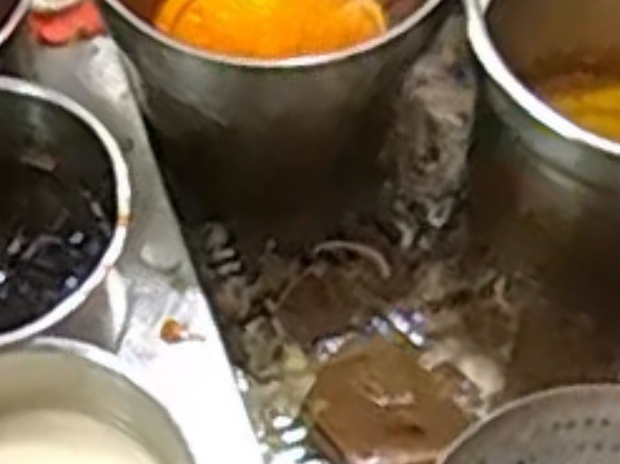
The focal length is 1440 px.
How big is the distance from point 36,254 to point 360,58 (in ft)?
0.715

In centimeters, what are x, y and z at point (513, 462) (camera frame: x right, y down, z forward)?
(11.6, 13.2, 83.1)

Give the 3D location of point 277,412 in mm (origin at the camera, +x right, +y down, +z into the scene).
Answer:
(-20, 111, 884)

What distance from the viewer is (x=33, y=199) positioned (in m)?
0.858

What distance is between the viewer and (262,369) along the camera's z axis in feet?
2.955

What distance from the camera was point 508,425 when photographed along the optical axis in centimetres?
83.0

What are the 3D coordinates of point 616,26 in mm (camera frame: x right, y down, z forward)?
(187, -126, 883)

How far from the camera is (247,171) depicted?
0.905 metres

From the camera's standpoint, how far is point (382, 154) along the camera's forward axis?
0.971m

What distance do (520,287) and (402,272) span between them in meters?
0.076

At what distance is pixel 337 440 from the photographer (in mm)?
875

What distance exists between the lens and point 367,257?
0.930m

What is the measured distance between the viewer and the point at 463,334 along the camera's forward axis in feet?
3.000

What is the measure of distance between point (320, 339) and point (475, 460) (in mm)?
138

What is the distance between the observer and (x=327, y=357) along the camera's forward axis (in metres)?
0.904
